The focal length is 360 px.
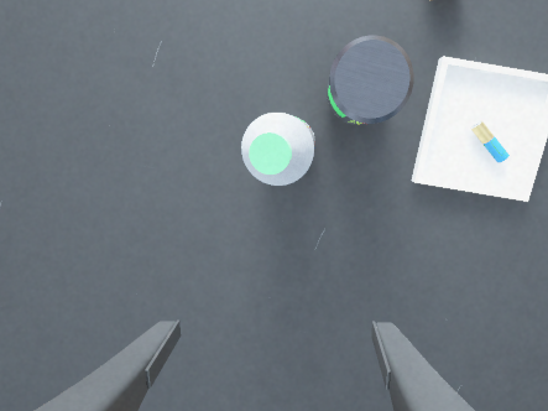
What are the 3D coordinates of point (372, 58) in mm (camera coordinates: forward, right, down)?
(264, 76, -112)

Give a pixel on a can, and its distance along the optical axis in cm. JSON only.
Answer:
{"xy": [370, 81], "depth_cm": 26.8}

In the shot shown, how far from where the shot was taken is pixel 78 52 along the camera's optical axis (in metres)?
0.417

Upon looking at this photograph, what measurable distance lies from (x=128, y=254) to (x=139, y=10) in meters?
0.279

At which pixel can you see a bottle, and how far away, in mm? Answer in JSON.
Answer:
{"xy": [277, 149], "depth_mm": 256}

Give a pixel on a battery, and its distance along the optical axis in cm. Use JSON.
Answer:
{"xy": [490, 141], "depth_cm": 36.1}

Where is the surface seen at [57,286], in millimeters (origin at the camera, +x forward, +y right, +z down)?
(485, -271, 102)

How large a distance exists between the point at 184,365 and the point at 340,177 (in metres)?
0.321

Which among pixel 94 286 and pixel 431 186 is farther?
pixel 94 286

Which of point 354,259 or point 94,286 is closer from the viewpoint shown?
point 354,259

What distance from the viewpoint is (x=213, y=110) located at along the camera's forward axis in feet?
1.348

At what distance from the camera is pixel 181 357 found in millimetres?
486

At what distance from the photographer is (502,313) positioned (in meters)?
0.417

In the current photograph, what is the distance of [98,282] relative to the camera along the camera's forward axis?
47.7 centimetres

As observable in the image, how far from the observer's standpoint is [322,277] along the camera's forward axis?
0.437 meters

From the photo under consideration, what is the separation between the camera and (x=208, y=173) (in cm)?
42.8

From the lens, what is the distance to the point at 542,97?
0.356 m

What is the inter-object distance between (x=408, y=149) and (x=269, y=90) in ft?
0.559

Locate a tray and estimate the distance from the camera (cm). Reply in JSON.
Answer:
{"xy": [506, 115], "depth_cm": 36.5}

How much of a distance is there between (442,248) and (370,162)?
0.445ft
